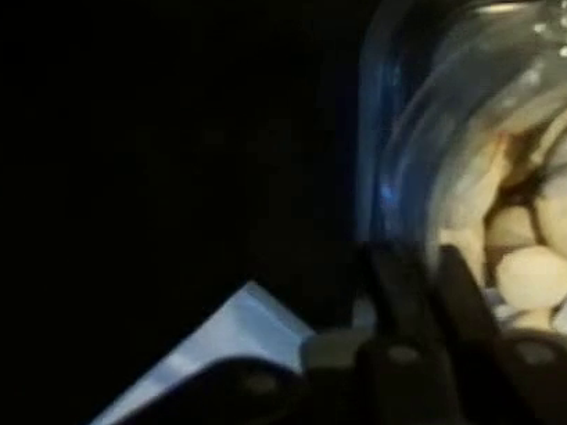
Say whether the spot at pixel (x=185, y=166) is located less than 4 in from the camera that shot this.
No

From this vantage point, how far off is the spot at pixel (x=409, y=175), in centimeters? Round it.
17 cm

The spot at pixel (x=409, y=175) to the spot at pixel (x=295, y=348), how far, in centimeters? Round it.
8 cm

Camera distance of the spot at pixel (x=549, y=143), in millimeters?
185 mm

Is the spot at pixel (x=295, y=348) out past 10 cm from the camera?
Yes

